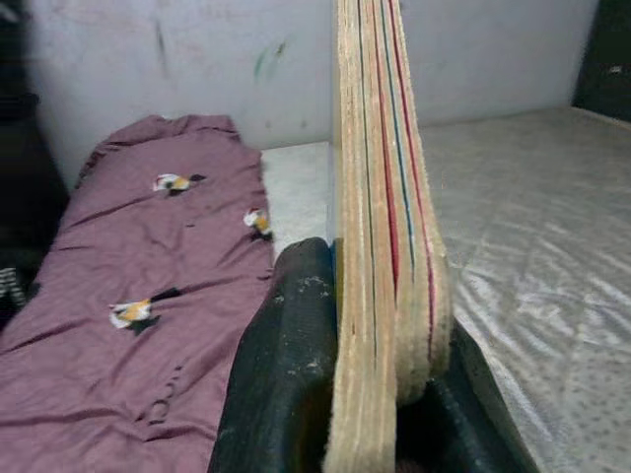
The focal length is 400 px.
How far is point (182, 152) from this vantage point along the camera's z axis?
3.616 feet

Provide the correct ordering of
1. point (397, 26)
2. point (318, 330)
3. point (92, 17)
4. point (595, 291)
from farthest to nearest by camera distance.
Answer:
point (92, 17), point (595, 291), point (397, 26), point (318, 330)

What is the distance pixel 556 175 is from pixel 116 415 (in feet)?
3.47

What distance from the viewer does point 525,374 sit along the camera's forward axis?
530 mm

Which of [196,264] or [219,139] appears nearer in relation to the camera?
[196,264]

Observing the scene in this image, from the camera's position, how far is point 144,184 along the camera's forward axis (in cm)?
99.6

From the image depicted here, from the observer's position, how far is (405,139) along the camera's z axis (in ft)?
0.24

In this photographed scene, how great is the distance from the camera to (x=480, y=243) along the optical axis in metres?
0.78

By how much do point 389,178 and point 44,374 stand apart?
2.192 ft

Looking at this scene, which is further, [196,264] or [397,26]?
[196,264]

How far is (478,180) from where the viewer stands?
1.01m

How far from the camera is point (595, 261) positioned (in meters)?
0.71

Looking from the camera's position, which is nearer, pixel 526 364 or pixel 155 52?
pixel 526 364

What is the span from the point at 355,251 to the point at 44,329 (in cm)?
73.6

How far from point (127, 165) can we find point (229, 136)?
0.939ft

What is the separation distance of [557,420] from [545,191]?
61.7 cm

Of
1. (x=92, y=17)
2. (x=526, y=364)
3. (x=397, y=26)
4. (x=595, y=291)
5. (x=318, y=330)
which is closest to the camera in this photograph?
(x=318, y=330)

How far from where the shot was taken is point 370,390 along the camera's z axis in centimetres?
6.0

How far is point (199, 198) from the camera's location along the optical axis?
960mm

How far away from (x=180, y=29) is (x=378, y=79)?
1.22 metres

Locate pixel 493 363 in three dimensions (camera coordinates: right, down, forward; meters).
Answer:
(0.239, 0.175, 0.547)

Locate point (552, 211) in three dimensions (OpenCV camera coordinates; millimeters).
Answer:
(506, -53, 865)

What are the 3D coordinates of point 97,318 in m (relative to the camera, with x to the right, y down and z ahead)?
(-0.357, 0.134, 0.645)
